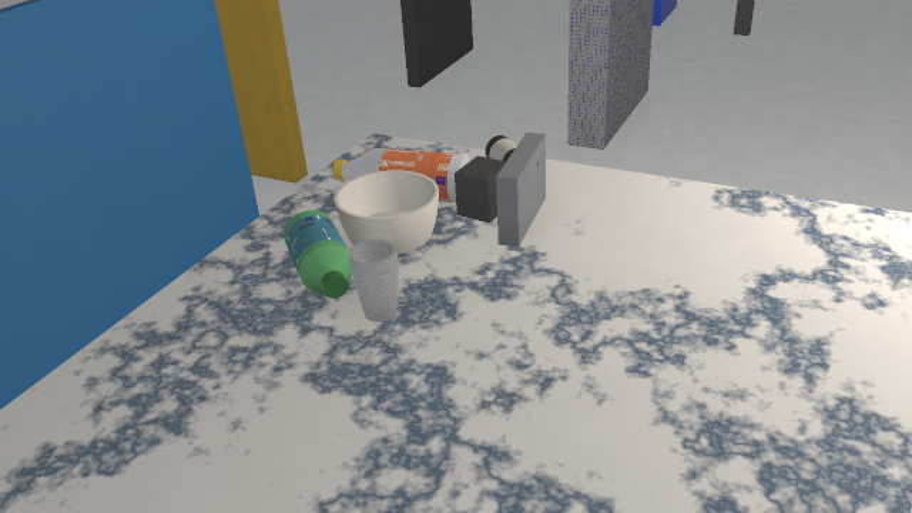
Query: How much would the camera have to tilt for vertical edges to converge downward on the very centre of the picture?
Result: Roughly 58°
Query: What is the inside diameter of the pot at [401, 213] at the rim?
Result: Roughly 5 inches
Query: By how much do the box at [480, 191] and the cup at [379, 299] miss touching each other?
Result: Roughly 8 inches
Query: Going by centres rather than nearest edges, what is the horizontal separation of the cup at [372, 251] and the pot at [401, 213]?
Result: Roughly 7 inches
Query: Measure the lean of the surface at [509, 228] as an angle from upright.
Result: Roughly 0°
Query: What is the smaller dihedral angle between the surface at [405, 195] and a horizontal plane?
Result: Roughly 76°
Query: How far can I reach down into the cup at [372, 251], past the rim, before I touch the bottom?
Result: Roughly 3 inches
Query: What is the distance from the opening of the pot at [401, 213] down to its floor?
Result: Roughly 2 inches
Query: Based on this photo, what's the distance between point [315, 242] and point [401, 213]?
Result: Roughly 8 inches
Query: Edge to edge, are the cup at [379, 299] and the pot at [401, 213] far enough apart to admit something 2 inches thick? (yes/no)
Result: Yes
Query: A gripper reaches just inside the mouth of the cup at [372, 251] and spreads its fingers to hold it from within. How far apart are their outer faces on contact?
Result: Roughly 2 inches
